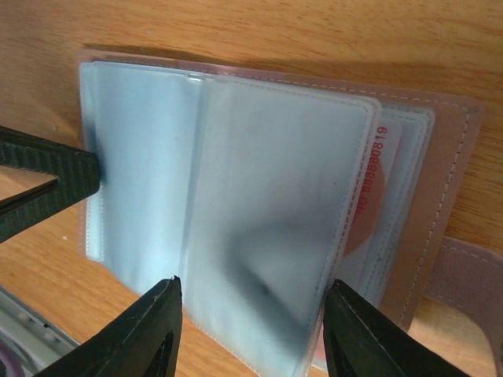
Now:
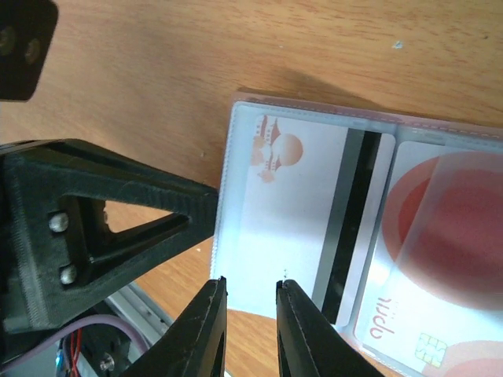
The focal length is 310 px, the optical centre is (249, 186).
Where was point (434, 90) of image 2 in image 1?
[264, 37]
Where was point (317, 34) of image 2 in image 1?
out of view
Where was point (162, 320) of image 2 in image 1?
[46, 325]
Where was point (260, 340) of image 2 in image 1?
hidden
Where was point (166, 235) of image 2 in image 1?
moved
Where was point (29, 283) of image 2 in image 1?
out of view
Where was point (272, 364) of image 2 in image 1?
hidden
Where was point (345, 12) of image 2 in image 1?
out of view
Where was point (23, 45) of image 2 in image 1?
out of view
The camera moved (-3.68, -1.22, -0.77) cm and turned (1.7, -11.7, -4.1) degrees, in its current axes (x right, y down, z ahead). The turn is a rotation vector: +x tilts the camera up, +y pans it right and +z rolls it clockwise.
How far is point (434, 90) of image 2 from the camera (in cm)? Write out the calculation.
Same point in image 1: (264, 37)
Lens distortion: small
With the camera's turn undone = (264, 37) rotated by (-1.7, 11.7, 4.1) degrees = (339, 47)
Disparity in x = 339 − 434 = -95 px
Pixels from centre = 339 − 249 = 90 px
Depth = (focal length × move right − pixels from centre × move ahead) ÷ disparity = (310 × (-3.68) − 90 × (-0.77)) ÷ (-95) = (-1140.8 − (-69.3)) ÷ (-95) = -1071.5 ÷ (-95) = 11.3 cm
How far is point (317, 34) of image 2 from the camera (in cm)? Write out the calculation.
Same point in image 1: out of view, so can't triangulate
Depth by eye ≈ 13.4 cm
